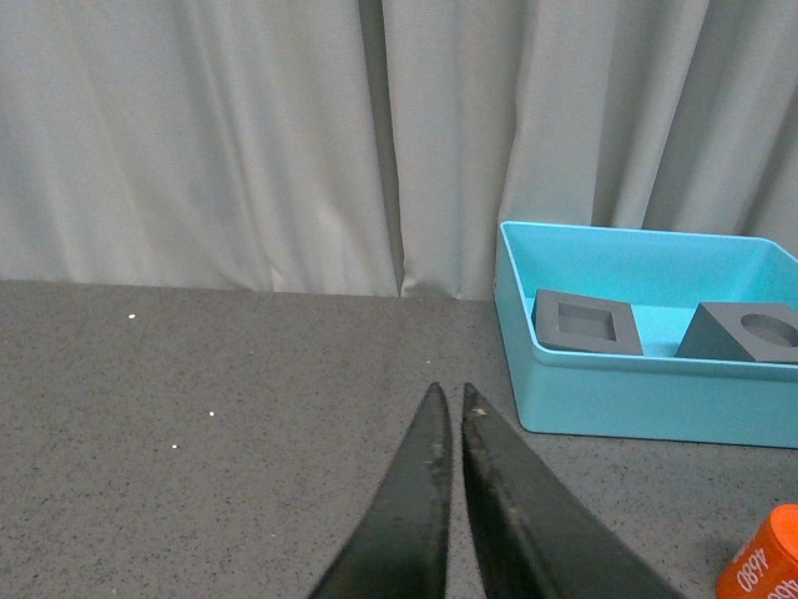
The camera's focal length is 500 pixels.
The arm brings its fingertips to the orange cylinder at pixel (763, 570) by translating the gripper twenty-one centimetres right, twenty-two centimetres down and ten centimetres forward.
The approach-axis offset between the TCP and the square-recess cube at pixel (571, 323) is thirty-two centimetres.
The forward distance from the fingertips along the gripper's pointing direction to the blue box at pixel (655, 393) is twenty-four centimetres.
